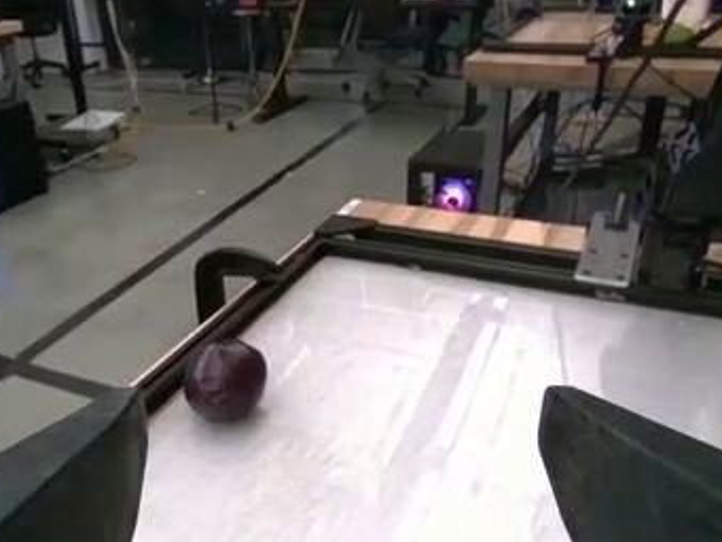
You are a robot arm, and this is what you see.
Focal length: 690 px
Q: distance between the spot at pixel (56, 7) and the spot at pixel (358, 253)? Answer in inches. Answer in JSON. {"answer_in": 137.8}
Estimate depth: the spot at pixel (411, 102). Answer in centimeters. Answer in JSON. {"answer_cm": 508.6}
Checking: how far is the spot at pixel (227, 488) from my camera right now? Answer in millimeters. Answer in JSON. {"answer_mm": 474}
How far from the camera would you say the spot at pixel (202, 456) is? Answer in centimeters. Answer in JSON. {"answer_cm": 50.3}
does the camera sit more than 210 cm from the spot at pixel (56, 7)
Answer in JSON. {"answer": true}
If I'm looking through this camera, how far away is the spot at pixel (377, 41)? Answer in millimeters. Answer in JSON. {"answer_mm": 5064}
